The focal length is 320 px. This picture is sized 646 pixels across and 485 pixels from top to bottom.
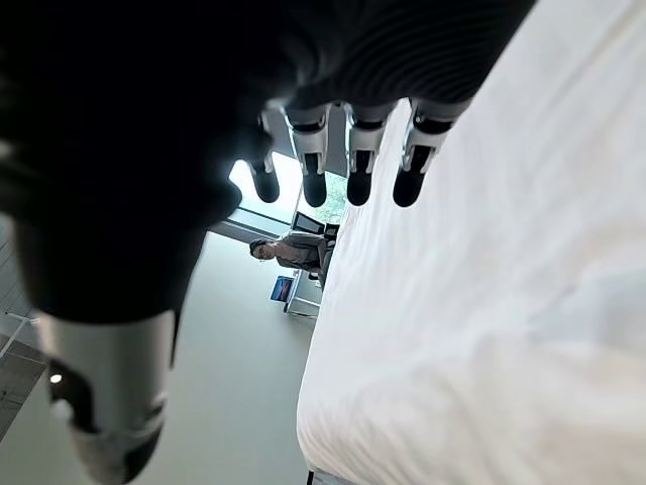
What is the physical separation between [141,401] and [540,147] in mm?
272

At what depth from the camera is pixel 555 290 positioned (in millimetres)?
181

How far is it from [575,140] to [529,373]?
14.2 centimetres

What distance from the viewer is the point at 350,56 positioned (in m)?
0.07

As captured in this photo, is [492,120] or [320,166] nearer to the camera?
[320,166]

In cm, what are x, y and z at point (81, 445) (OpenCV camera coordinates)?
(-5.6, 4.6, 7.8)

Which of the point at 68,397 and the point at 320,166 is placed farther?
the point at 320,166

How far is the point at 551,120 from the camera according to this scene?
0.22m

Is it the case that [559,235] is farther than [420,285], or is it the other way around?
[420,285]

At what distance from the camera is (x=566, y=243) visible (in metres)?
0.18

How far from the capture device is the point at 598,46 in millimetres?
191

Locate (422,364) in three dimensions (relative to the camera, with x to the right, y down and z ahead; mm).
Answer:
(110, 102, 309)

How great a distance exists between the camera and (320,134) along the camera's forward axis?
0.478ft

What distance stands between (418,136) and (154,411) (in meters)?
0.13

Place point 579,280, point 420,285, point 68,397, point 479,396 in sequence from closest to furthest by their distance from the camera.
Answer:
point 68,397, point 579,280, point 479,396, point 420,285

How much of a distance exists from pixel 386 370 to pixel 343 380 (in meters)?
0.17

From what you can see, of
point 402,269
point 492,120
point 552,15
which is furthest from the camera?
point 402,269

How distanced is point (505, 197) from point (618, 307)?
0.404 feet

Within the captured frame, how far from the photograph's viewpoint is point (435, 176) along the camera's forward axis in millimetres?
388

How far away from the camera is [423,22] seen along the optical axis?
6.7 cm

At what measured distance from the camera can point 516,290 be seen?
0.21 m

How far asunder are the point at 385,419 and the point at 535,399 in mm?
212

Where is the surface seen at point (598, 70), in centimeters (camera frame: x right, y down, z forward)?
(17.3, -11.3, 18.9)
